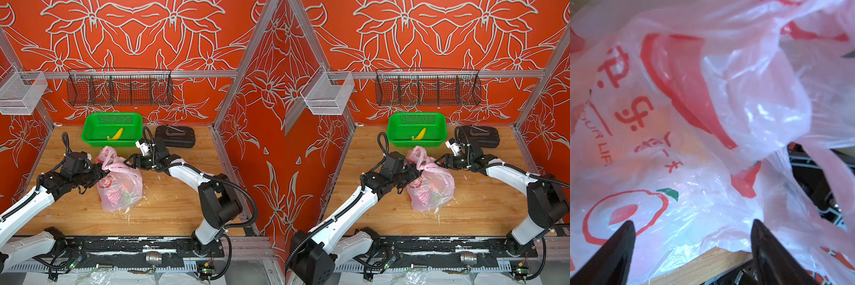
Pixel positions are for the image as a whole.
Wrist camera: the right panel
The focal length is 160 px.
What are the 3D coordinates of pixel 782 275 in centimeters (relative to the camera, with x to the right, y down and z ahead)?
(2.7, 4.9, 7.0)

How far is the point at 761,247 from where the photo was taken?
0.086 m

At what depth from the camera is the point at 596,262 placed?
0.195 ft

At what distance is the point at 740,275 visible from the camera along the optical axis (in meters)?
0.472

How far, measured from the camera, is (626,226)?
0.271ft

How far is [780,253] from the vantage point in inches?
2.94

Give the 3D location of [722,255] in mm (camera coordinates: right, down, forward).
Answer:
(21, 267, 421)

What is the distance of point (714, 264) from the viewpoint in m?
0.404

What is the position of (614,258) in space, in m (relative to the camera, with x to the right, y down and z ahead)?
(-0.045, 0.049, 0.069)

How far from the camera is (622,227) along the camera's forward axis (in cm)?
7.9

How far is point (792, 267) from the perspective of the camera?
0.068m

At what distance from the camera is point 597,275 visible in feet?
0.186
